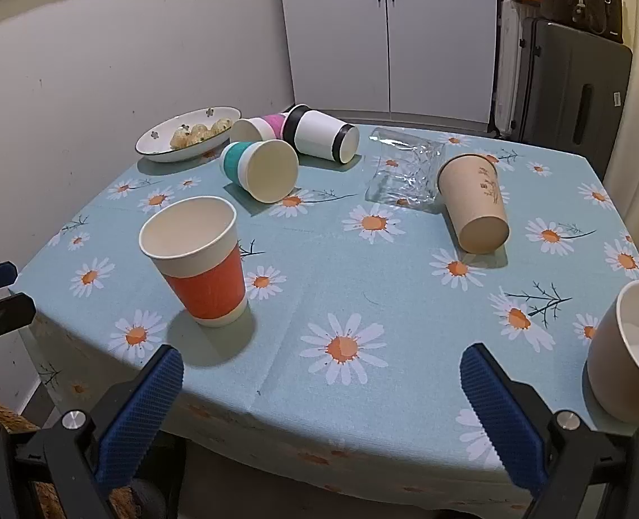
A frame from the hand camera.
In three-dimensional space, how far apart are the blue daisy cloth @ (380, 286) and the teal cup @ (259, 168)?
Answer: It comes to 19.2 centimeters.
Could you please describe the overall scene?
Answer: A table covered with a floral cloth holds several disposable cups, some upright and others lying on their sides, along with a bowl of pale pieces. Behind the table are a light-coloured cabinet and some luggage. Two dark gripper fingers with blue pads extend into the view from the lower part of the frame.
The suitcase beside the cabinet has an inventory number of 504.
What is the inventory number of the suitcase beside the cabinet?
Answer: Inventory number 504.
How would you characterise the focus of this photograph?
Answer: The photograph is reasonably sharp across the tabletop.
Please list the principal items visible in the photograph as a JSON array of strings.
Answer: ["paper cups", "clear plastic or glass cup", "white bowl with pale pieces inside", "floral tablecloth", "table", "cabinet", "suitcase", "gripper fingers"]
